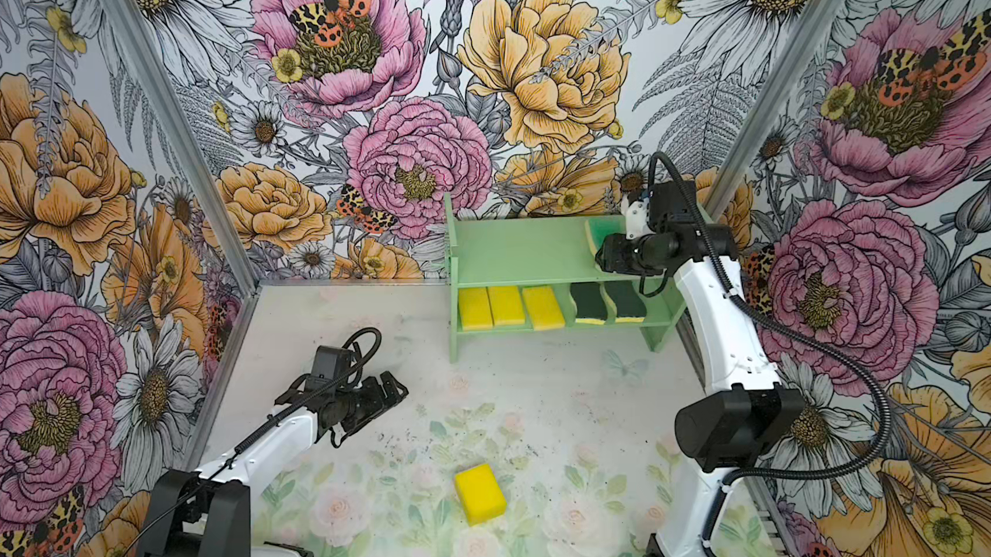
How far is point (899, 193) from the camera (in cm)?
65.8
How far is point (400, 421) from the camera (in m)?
0.966
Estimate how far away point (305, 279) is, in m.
1.293
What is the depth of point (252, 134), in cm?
96.1
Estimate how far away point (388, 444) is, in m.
0.934
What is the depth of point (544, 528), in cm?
82.6
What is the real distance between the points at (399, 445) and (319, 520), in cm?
20.6
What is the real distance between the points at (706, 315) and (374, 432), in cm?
66.4
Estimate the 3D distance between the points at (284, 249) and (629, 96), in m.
0.911
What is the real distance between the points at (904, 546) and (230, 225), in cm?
143.2
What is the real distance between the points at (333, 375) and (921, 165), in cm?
91.5
